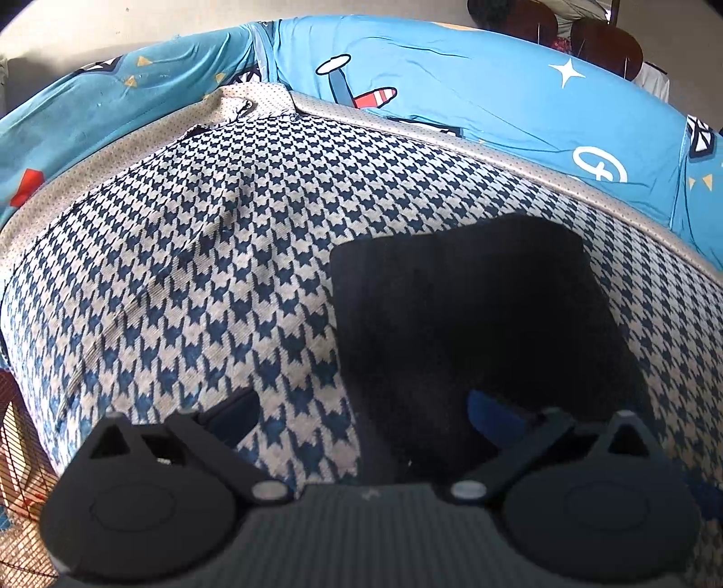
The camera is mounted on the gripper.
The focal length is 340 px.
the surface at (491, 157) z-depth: 36.3 centimetres.
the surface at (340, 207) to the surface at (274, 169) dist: 9.9 centimetres.
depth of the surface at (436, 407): 15.1 centimetres.
